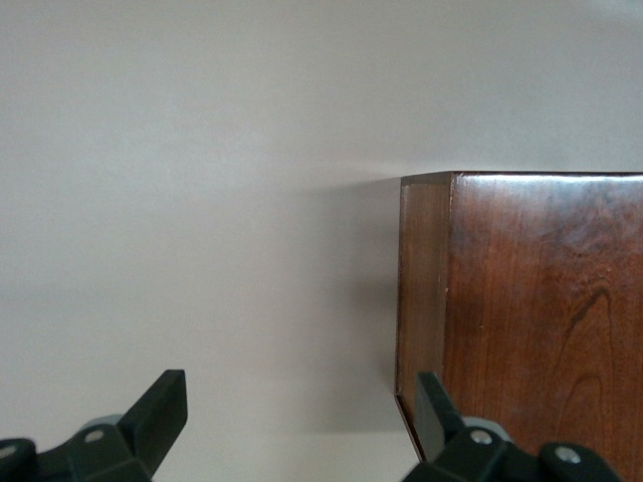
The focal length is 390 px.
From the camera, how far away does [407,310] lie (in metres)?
0.54

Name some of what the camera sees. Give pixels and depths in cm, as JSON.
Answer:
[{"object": "box", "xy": [522, 301], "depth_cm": 38.3}]

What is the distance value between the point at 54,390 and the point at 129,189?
340mm

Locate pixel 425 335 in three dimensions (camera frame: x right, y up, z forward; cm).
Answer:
(11.6, -10.4, 44.8)

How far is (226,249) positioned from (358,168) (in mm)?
229

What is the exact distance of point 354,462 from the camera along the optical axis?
0.64 m

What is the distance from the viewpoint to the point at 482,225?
14.59 inches

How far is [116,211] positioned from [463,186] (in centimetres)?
48.3

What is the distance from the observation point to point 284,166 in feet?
1.86

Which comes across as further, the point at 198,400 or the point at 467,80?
the point at 198,400

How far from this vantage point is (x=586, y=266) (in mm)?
380

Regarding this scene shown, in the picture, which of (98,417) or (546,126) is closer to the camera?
(546,126)

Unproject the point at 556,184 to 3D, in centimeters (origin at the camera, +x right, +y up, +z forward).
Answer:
(22.0, 5.8, 36.7)

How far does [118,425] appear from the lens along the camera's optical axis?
0.12m

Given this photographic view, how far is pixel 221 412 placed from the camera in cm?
61.7

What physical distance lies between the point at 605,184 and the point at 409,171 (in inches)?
10.07

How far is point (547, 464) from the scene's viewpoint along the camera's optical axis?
0.311 ft
